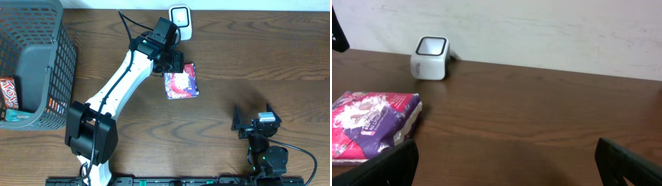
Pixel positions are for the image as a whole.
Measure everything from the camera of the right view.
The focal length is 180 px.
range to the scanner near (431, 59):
44.7 cm
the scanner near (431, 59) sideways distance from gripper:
18.9 cm to the left
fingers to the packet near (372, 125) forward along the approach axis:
12.7 cm
